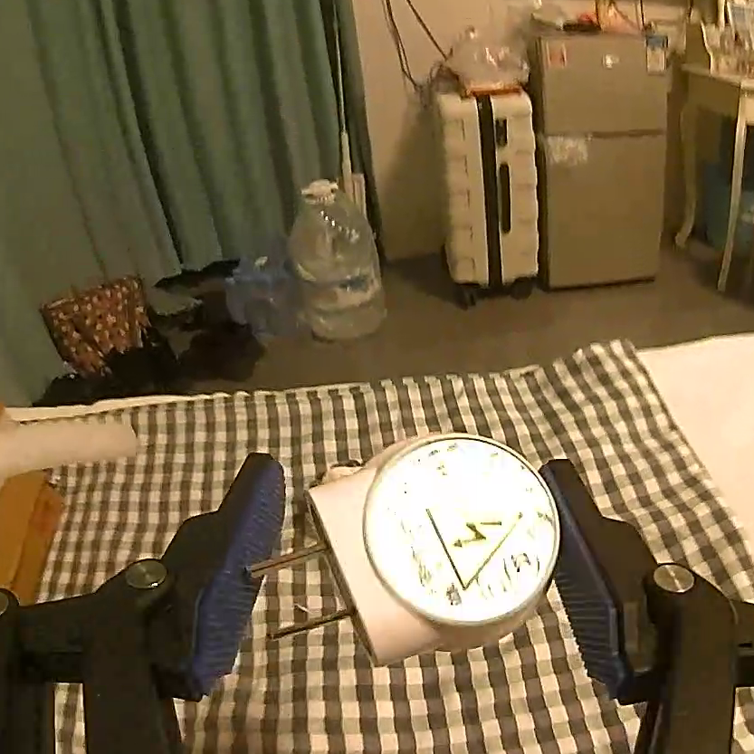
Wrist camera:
Looking at this image, is the white suitcase @ <489, 141> narrow enough for a gripper whose fingers open to 13 cm? Return a boolean.
False
camera frame: the location of the white suitcase @ <489, 141> relative to the small fridge @ <599, 89>, as left/right, up/down, forward/back distances? A rough figure will do.
Left 31 cm; down 15 cm; forward 6 cm.
